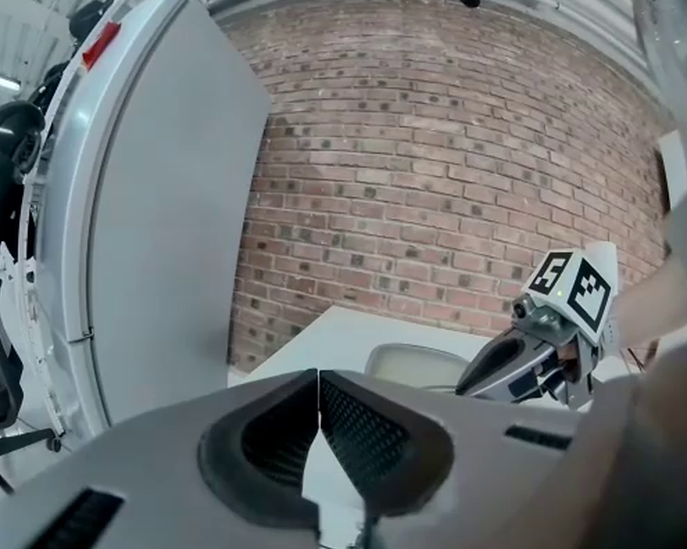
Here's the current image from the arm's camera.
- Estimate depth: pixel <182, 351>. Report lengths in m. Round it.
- 0.47 m
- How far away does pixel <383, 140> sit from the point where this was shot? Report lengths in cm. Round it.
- 66 cm
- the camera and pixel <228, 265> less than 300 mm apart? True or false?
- false
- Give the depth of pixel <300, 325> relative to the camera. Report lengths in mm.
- 730 mm
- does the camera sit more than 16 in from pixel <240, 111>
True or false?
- true
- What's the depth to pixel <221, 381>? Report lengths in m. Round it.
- 0.68 m
